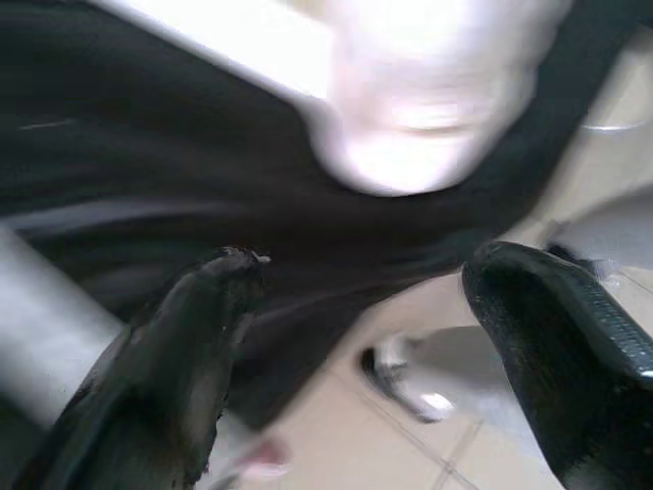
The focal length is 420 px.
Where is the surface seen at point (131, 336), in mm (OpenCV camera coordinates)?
(-31, 15, 65)

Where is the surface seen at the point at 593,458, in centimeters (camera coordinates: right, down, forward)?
(4.0, 3.2, 6.2)

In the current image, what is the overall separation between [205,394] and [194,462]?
0.011 m

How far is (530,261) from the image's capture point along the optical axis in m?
0.079

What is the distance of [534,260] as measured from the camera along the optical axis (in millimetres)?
79

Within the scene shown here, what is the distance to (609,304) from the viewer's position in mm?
67

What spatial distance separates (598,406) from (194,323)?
63 millimetres

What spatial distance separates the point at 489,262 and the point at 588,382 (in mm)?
33

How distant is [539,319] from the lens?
74 mm

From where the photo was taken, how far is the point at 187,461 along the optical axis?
6.7 centimetres

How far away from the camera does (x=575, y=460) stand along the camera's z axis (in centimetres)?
6.6

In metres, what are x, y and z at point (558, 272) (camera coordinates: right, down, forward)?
(0.041, 0.005, 0.074)

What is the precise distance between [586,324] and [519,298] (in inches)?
0.66

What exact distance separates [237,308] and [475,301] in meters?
0.055

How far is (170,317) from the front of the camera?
0.068 m

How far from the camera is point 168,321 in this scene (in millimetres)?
68

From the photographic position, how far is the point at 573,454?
0.215ft
